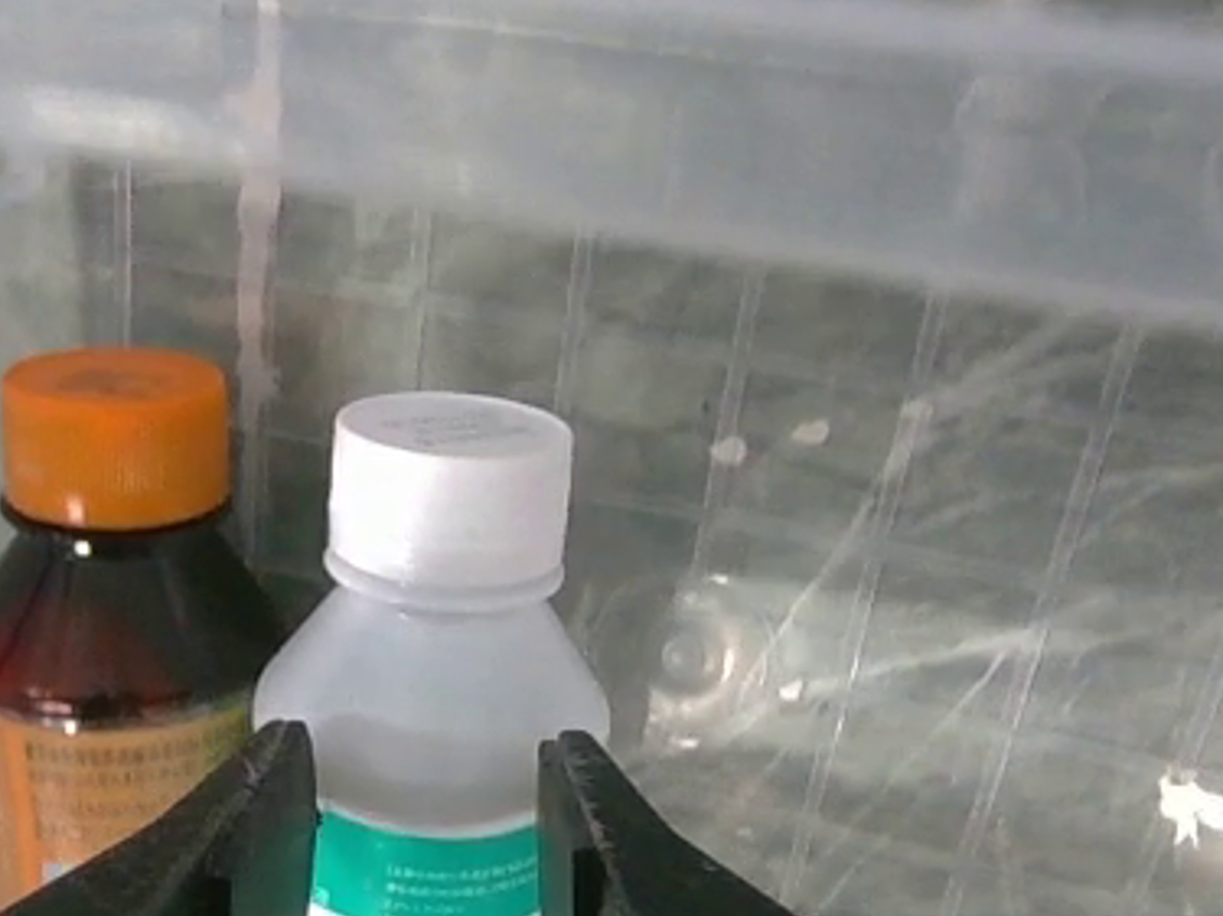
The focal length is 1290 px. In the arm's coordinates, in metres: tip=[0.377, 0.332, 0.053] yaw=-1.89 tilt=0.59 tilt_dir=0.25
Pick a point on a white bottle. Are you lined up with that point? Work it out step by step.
White bottle: pixel (435, 669)
Spot straight below the gripper: (451, 738)
Gap right in the picture ≈ -0.003 m
Gap up in the picture ≈ 0.007 m
Picture right, in the arm's axes = (cos(yaw), sin(yaw)) = (cos(-1.89), sin(-1.89)) = (-0.314, -0.949)
Picture up, in the arm's axes = (-sin(yaw), cos(yaw)) = (0.949, -0.314)
Move = gap right * picture right + gap up * picture up = -0.003 * (-0.314, -0.949) + 0.007 * (0.949, -0.314) = (0.008, 0.001) m
New position = tip + move = (0.377, 0.332) + (0.008, 0.001) = (0.385, 0.333) m
Length of the move = sqrt(0.008^2 + 0.001^2) = 0.008 m
Lined up (within 0.02 m)? 0.008 < 0.02, so yes
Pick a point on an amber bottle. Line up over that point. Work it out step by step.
Amber bottle: pixel (115, 637)
Spot straight below the gripper: (451, 738)
Gap right in the picture ≈ -0.046 m
Gap up in the picture ≈ 0.006 m
Picture right, in the arm's axes = (cos(yaw), sin(yaw)) = (cos(-1.89), sin(-1.89)) = (-0.314, -0.949)
Picture up, in the arm's axes = (-sin(yaw), cos(yaw)) = (0.949, -0.314)
Move = gap right * picture right + gap up * picture up = -0.046 * (-0.314, -0.949) + 0.006 * (0.949, -0.314) = (0.020, 0.042) m
New position = tip + move = (0.377, 0.332) + (0.020, 0.042) = (0.397, 0.374) m
Length of the move = sqrt(0.020^2 + 0.042^2) = 0.047 m
Lined up before moving (within 0.02 m)? 0.047 >= 0.02, so no
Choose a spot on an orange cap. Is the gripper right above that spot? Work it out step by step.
Orange cap: pixel (115, 431)
Spot straight below the gripper: (451, 738)
Gap right in the picture ≈ -0.045 m
Gap up in the picture ≈ 0.031 m
Picture right, in the arm's axes = (cos(yaw), sin(yaw)) = (cos(-1.89), sin(-1.89)) = (-0.314, -0.949)
Picture up, in the arm's axes = (-sin(yaw), cos(yaw)) = (0.949, -0.314)
Move = gap right * picture right + gap up * picture up = -0.045 * (-0.314, -0.949) + 0.031 * (0.949, -0.314) = (0.044, 0.033) m
New position = tip + move = (0.377, 0.332) + (0.044, 0.033) = (0.421, 0.365) m
Length of the move = sqrt(0.044^2 + 0.033^2) = 0.055 m
Lined up (within 0.02 m)? 0.055 >= 0.02, so no
